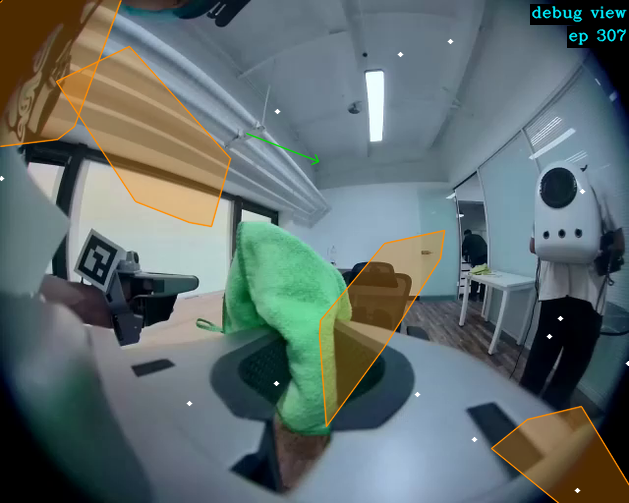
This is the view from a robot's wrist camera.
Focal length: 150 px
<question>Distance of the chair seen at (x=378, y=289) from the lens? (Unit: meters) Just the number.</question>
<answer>1.08</answer>
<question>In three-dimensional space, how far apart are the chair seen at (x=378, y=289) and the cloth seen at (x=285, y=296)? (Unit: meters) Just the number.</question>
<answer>1.16</answer>
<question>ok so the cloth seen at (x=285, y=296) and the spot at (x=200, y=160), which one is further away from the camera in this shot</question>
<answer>spot at (x=200, y=160)</answer>
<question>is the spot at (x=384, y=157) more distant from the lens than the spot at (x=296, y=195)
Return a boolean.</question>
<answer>True</answer>
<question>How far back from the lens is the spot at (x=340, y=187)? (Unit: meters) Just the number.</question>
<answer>3.62</answer>
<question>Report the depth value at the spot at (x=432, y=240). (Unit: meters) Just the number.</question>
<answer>2.89</answer>
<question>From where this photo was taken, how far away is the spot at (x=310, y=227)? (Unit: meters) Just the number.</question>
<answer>3.77</answer>
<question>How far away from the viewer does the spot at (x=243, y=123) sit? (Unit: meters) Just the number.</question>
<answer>0.95</answer>
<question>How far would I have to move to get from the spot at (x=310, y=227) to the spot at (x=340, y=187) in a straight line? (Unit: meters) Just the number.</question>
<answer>1.31</answer>
